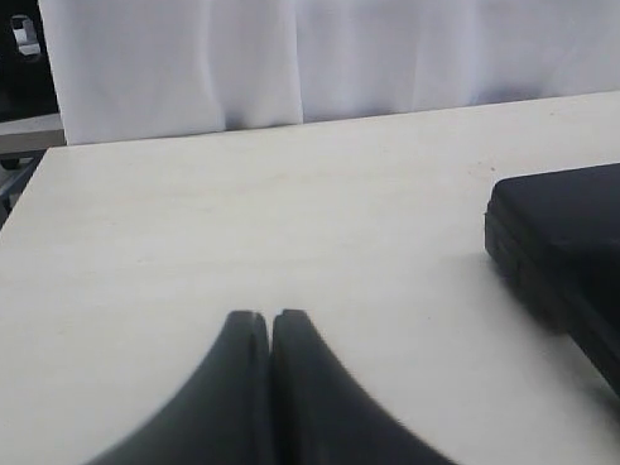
Operator: Estimate how far from the lens the spot at 226,53 is. Answer in centimetres. Answer in a sentence.
Robot: The picture puts the spot at 226,53 at a depth of 64.5 centimetres.
Operator: Where along the depth axis is the spot at 525,316, counting from the camera in centimetres? Answer in a sentence.
Robot: Relative to the camera, the spot at 525,316 sits at a depth of 40.9 centimetres.
Operator: Pick the farther one: the spot at 283,109 or the spot at 77,279. Answer in a sentence.
Robot: Comparing the spot at 283,109 with the spot at 77,279, the object at greater depth is the spot at 283,109.
Operator: At what distance from the camera does the spot at 48,228 appear in centimetres? Answer in a sentence.
Robot: The spot at 48,228 has a depth from the camera of 53.7 centimetres.
Operator: is the camera less than 94 centimetres away from the spot at 129,302
Robot: Yep.
Operator: How far is the spot at 106,263 from where the picture was taken in centimetres? Answer in a sentence.
Robot: The spot at 106,263 has a depth from the camera of 48.6 centimetres.
Operator: If you measured straight from the spot at 283,109 to the spot at 129,302 with a ruler, what would you get in centimetres? Answer in a sentence.
Robot: The spot at 129,302 lies at a distance from the spot at 283,109 of about 32.1 centimetres.
Operator: Between the spot at 525,316 and the spot at 77,279, what's the distance in centimetres? Answer in a sentence.
Robot: The direct distance between the spot at 525,316 and the spot at 77,279 works out to 32.2 centimetres.
